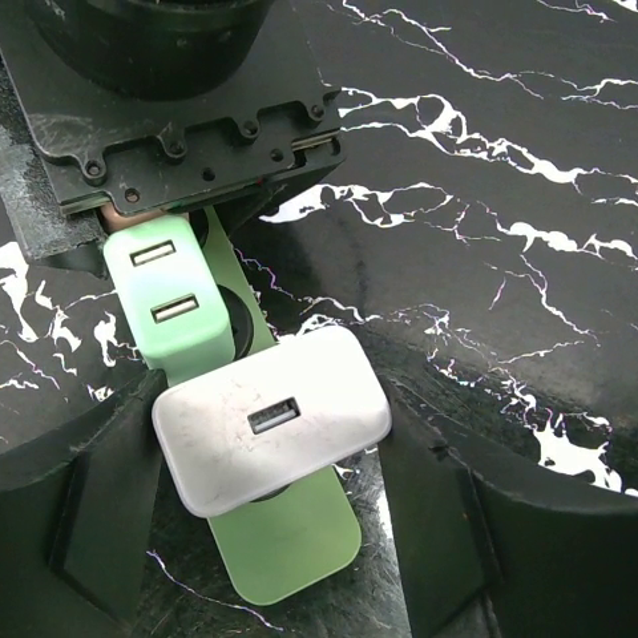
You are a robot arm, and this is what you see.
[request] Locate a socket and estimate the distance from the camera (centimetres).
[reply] (293,558), 19.3 centimetres
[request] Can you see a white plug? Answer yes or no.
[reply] yes
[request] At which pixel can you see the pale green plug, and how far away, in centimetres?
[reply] (166,299), 14.1 centimetres
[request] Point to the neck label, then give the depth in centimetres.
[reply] not in frame
